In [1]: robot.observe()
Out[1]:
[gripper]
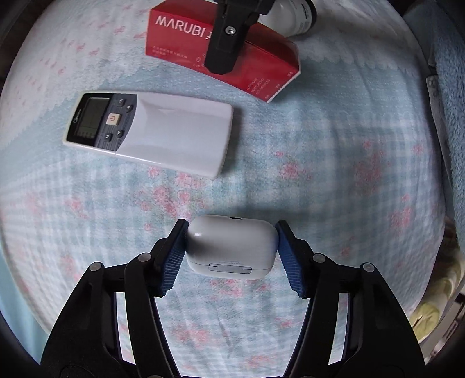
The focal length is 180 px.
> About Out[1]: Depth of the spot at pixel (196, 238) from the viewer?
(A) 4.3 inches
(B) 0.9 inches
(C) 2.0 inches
(A) 4.3 inches
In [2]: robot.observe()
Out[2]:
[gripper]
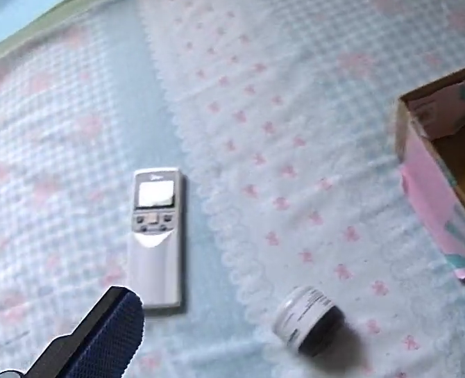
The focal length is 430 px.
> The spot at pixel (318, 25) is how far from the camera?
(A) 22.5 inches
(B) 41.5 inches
(A) 22.5 inches
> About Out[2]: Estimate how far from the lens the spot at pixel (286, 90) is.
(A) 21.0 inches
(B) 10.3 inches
(A) 21.0 inches
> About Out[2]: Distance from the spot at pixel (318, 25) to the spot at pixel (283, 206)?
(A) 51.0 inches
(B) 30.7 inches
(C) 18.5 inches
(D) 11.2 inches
(D) 11.2 inches
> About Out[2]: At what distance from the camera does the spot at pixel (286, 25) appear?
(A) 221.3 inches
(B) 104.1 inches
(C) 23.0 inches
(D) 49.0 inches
(C) 23.0 inches
